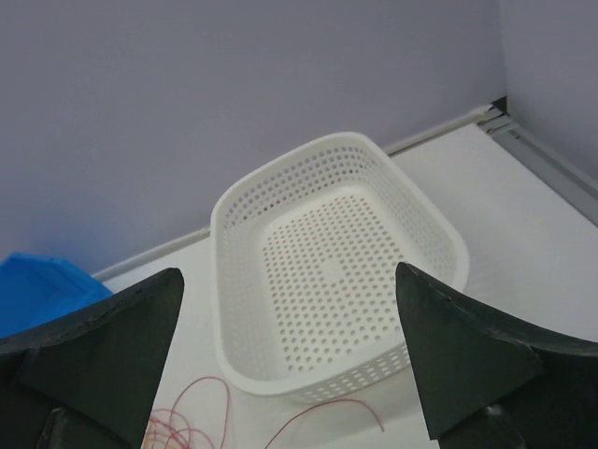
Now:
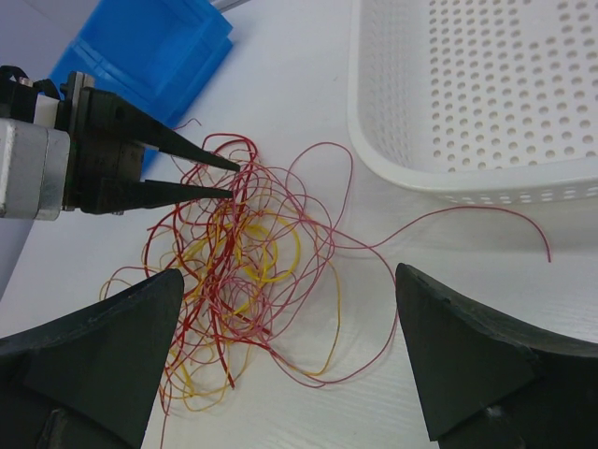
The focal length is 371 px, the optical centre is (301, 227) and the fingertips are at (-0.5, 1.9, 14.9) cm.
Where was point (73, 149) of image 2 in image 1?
out of view
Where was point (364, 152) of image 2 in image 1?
[233, 376]
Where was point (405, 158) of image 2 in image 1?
[266, 375]
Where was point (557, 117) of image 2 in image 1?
[357, 326]
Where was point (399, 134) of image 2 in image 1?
[258, 358]
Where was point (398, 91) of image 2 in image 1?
[253, 327]
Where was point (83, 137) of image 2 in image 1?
out of view
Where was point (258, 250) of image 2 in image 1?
out of view
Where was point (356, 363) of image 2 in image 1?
out of view
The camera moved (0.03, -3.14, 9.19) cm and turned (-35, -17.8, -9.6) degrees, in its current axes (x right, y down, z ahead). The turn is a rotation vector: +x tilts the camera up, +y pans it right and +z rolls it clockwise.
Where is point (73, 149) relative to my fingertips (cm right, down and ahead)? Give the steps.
Same point in image 1: out of view, so can't triangulate
Depth by eye: about 20.5 cm
Right of the camera: about -12.8 cm
Down from the camera: about -4.3 cm
Offset = (right, down, depth) - fingertips = (-12.8, -4.3, 20.5) - (-0.5, 1.9, 14.9) = (-12.3, -6.2, 5.6) cm
Would closing now pinch that exact spot? no
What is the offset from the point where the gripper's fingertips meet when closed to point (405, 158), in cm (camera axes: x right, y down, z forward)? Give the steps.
Same point in image 1: (266, 375)
Lens distortion: small
With the camera's turn undone = (266, 375) rotated by (35, 17.8, 9.6) degrees = (380, 142)
Parallax in x = 380 - 405 = -25 px
Pixels from centre = 380 - 301 = 79 px
Depth = (focal length * move right - pixels from centre * move ahead) / parallax = (371 * 0.03 - 79 * 9.19) / (-25) = (11.13 - 726.01) / (-25) = -714.88 / (-25) = 28.6 cm
Right of the camera = (x - centre x) * depth / focal length = (405 - 301) * 28.6 / 371 = 8.0 cm
Down from the camera = (y - centre y) * depth / focal length = (158 - 227) * 28.6 / 371 = -5.3 cm
Offset = (right, down, depth) - fingertips = (8.0, -5.3, 28.6) - (-0.5, 1.9, 14.9) = (8.5, -7.2, 13.7) cm
Would closing now pinch that exact spot? no
